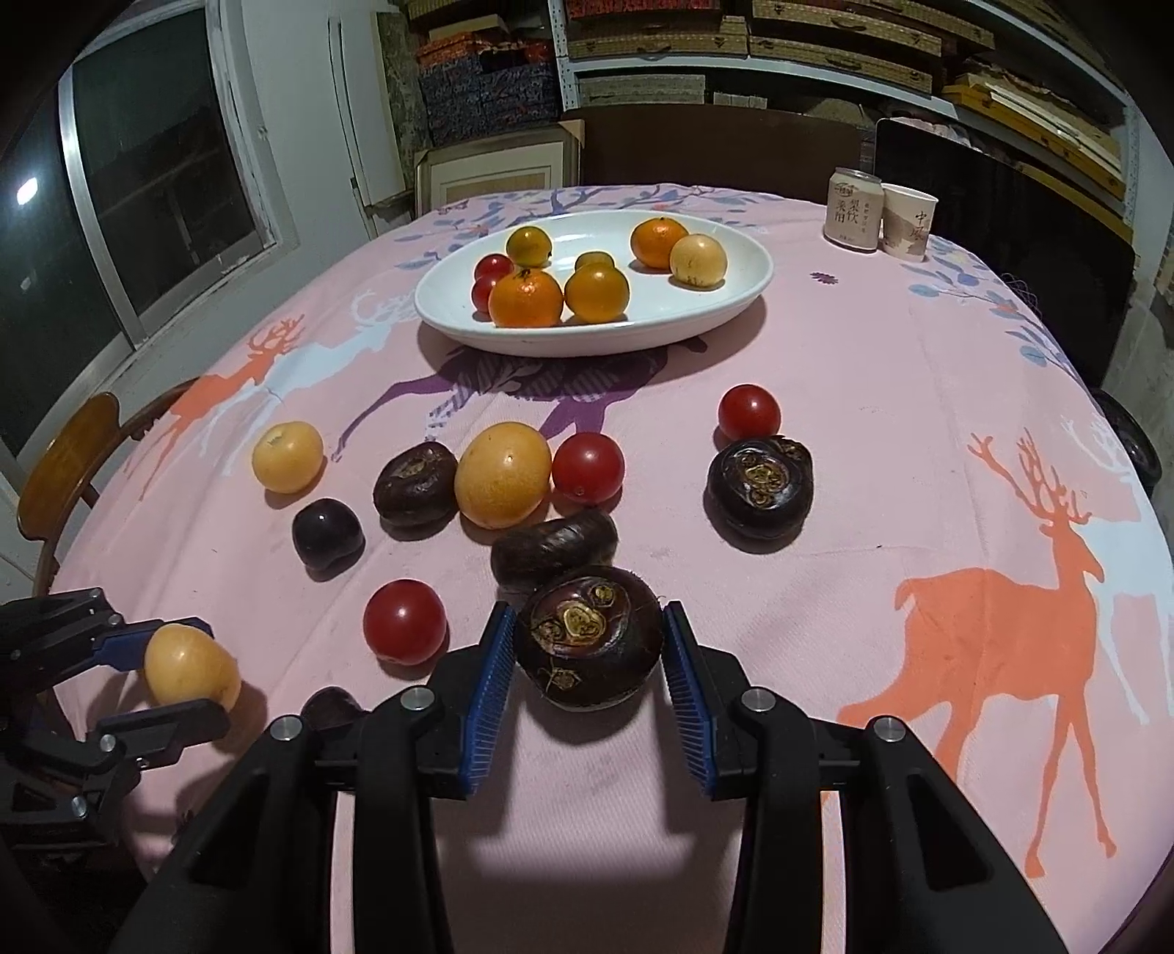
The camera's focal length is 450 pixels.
how far is the small orange seen at (x=654, y=236) from the dark brown oval fruit seen at (x=588, y=637) in real life
In mm, please.
=> Approximately 307 mm
50 mm wide hole, the dark brown oval fruit seen at (x=588, y=637) pass or not
(Y/N)
=> Y
What is the depth value of the dark brown oval fruit seen at (x=588, y=637)? In mm, please.
=> Approximately 108 mm
Measure the can seen at (x=853, y=194) to the paper cup seen at (x=907, y=216), straight line. In mm, please.
=> Approximately 70 mm
